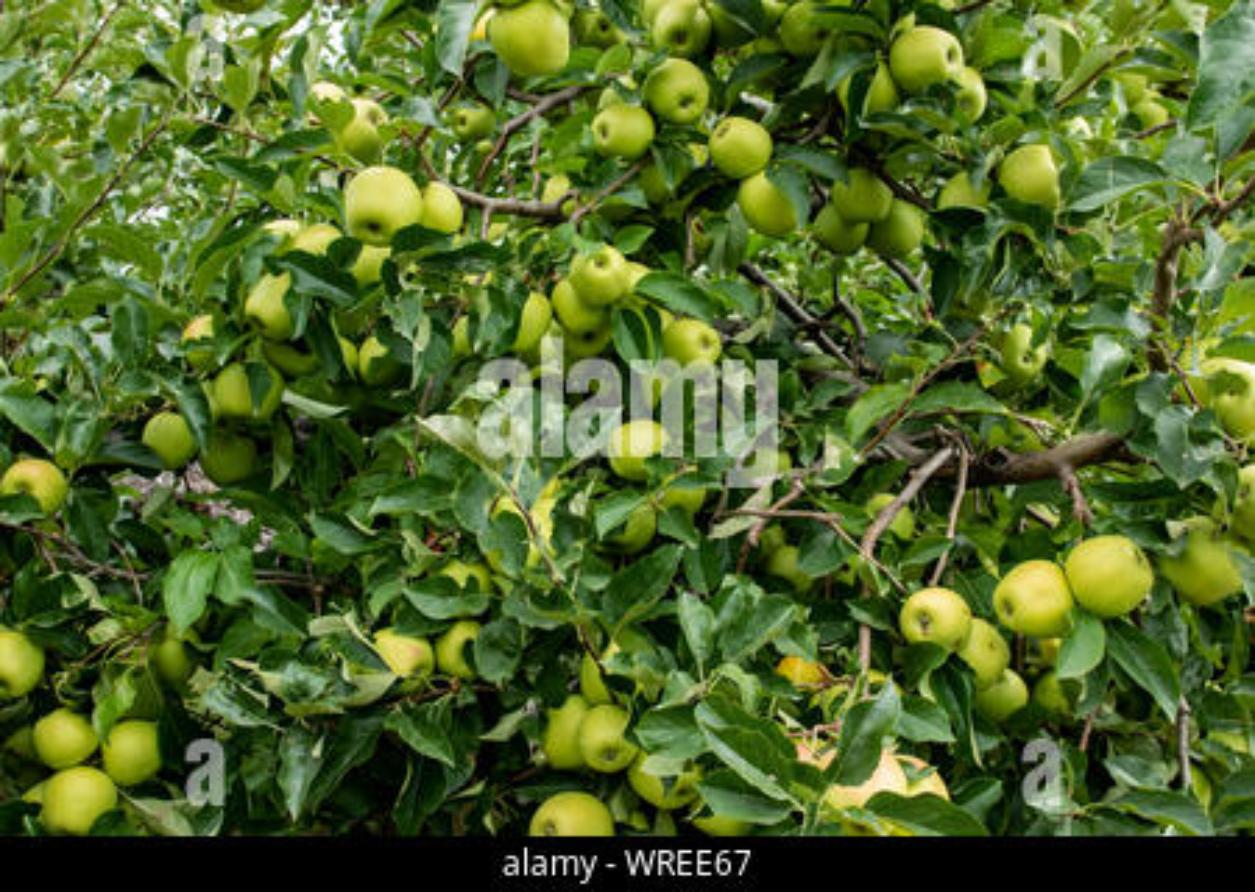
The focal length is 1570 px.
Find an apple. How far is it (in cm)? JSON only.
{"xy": [1203, 564], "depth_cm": 125.6}
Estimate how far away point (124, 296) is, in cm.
146.8
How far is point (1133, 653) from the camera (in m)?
1.254
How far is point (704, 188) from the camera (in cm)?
155.5
